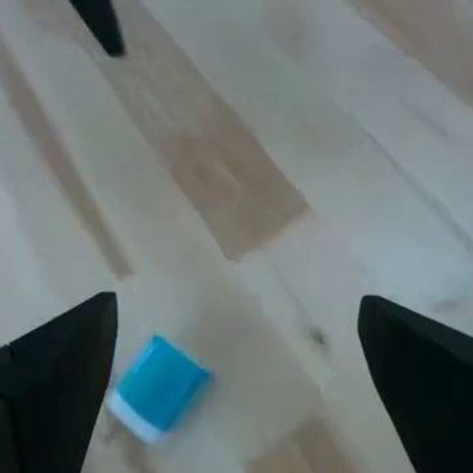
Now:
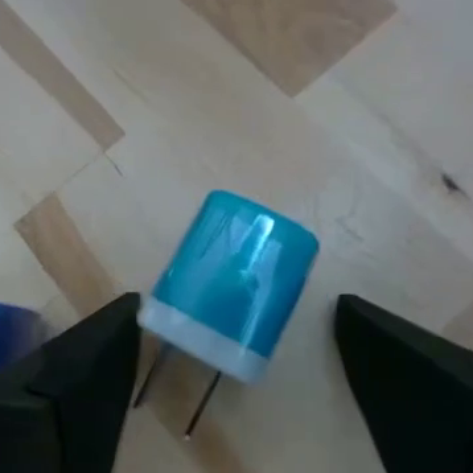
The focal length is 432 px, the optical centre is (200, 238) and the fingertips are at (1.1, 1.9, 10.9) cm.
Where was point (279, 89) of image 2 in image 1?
[223, 255]
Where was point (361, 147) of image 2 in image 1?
[268, 305]
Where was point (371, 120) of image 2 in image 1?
[279, 288]
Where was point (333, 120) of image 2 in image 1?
[254, 283]
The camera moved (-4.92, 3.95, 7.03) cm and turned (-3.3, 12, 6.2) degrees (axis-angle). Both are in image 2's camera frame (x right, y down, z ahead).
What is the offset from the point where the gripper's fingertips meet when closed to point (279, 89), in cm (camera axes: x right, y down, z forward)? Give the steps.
Match in image 1: (223, 255)
Lens distortion: small
Corrected for the turn = (223, 255) rotated by (3.3, -12, -6.2) degrees = (132, 232)
Disparity in x = 132 - 279 = -147 px
Pixels from centre = 132 - 200 = -68 px
Depth = (focal length * move right - pixels from centre * move ahead) / disparity = (432 * (-4.92) - (-68) * 7.03) / (-147) = (-2125.44 - (-478.04)) / (-147) = -1647.4 / (-147) = 11.2 cm
Right of the camera = (x - centre x) * depth / focal length = (279 - 200) * 11.2 / 432 = 2.0 cm
Down from the camera = (y - centre y) * depth / focal length = (89 - 238) * 11.2 / 432 = -3.9 cm
Offset = (right, down, depth) - fingertips = (2.0, -3.9, 11.2) - (1.1, 1.9, 10.9) = (0.9, -5.8, 0.3) cm
Between the fingers? no
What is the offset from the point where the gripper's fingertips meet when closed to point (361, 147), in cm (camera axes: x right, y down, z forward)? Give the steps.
Match in image 1: (268, 305)
Lens distortion: small
Corrected for the turn = (268, 305) rotated by (3.3, -12, -6.2) degrees = (182, 276)
Disparity in x = 182 - 361 = -179 px
Pixels from centre = 182 - 200 = -18 px
Depth = (focal length * move right - pixels from centre * move ahead) / disparity = (432 * (-4.92) - (-18) * 7.03) / (-179) = (-2125.44 - (-126.54)) / (-179) = -1998.9 / (-179) = 11.2 cm
Right of the camera = (x - centre x) * depth / focal length = (361 - 200) * 11.2 / 432 = 4.2 cm
Down from the camera = (y - centre y) * depth / focal length = (147 - 238) * 11.2 / 432 = -2.4 cm
Offset = (right, down, depth) - fingertips = (4.2, -2.4, 11.2) - (1.1, 1.9, 10.9) = (3.1, -4.3, 0.3) cm
Between the fingers? no
